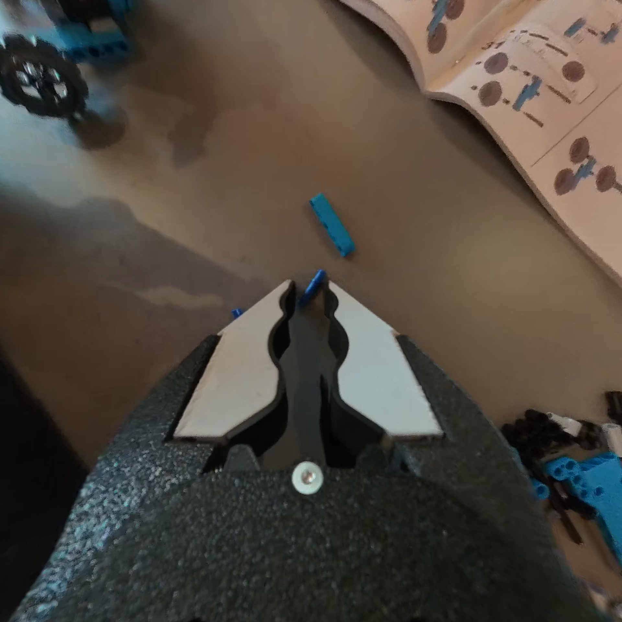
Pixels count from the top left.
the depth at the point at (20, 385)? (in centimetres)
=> 14.7
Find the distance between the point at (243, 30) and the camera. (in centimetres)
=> 16.8
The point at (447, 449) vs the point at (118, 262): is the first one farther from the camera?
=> no
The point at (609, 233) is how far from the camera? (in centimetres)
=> 15.7
